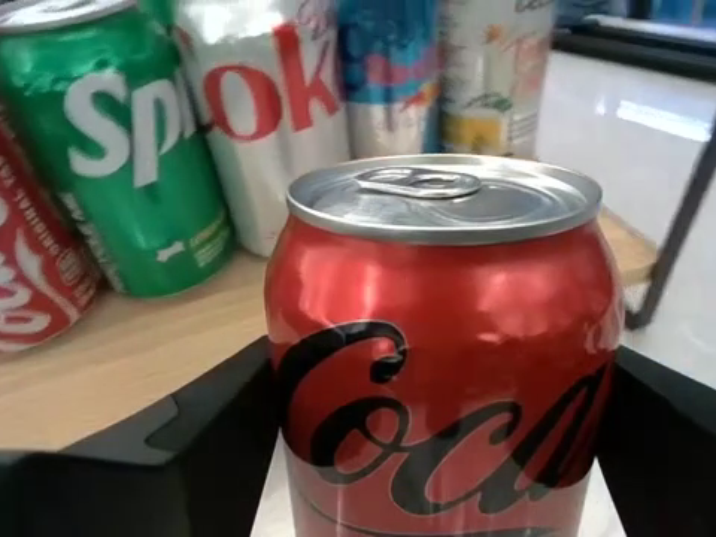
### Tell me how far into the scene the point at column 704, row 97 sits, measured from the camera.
Around 18.0 in.

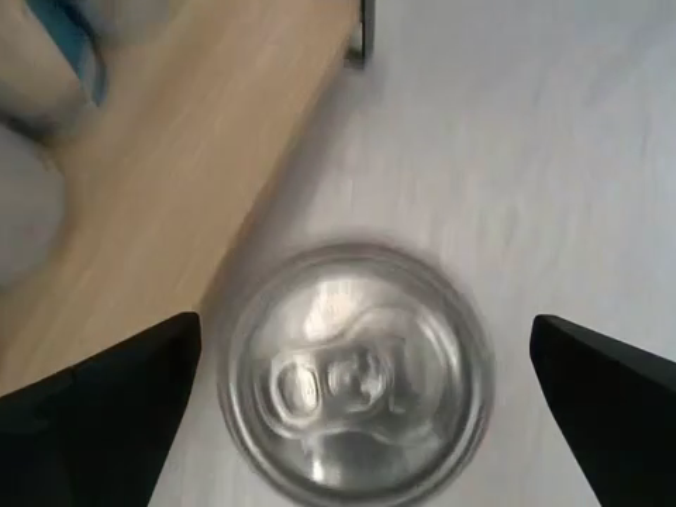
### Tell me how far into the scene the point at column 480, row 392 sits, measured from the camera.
Around 8.1 in.

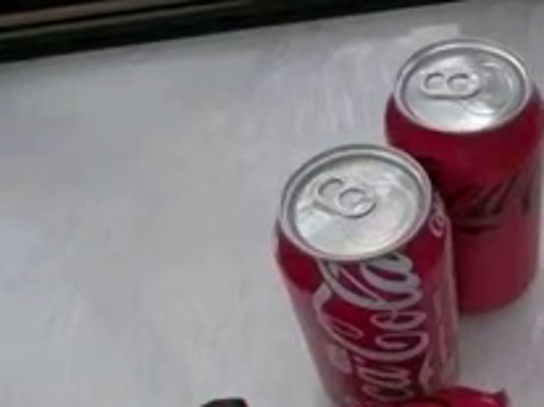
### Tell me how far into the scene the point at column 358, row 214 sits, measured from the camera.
Around 11.7 in.

